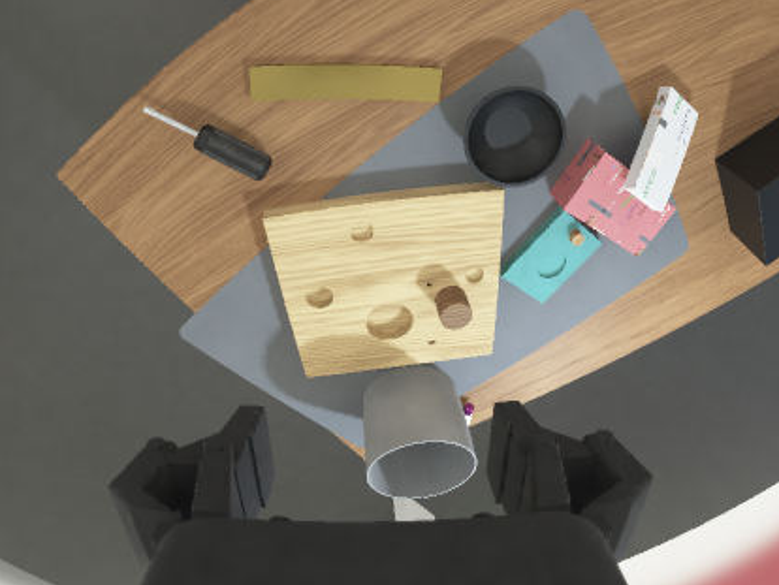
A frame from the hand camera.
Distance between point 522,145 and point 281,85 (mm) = 199
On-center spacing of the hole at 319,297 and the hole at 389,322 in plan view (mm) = 74
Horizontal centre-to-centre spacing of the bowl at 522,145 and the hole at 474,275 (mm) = 138
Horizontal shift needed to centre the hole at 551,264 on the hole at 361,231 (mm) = 189
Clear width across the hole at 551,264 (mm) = 32
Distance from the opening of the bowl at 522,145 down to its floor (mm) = 20
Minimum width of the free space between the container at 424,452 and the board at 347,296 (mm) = 19
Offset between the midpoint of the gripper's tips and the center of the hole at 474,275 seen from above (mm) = 183
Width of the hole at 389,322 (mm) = 47
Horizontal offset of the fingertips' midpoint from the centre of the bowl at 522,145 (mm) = 130
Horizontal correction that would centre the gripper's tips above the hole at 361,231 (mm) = 94
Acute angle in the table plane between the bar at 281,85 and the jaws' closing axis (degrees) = 4
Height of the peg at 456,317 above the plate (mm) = 27
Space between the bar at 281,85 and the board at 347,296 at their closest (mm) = 75
